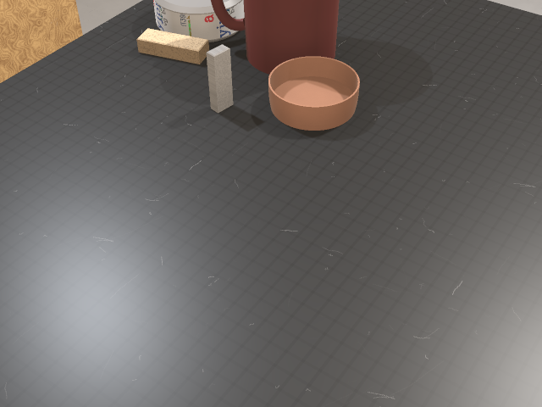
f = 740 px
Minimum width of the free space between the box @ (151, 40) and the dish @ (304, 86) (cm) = 7.6
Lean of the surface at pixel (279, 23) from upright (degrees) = 1
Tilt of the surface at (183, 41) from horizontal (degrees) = 0
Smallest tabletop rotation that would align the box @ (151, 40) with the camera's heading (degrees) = 69
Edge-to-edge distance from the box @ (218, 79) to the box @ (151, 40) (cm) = 5.9
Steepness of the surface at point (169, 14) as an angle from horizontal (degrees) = 89
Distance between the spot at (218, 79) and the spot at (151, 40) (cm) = 10.9
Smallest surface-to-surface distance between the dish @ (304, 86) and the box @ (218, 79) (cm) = 2.8
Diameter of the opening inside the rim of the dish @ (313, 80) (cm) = 6.8
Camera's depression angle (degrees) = 43
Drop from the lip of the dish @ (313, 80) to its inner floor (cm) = 1.8
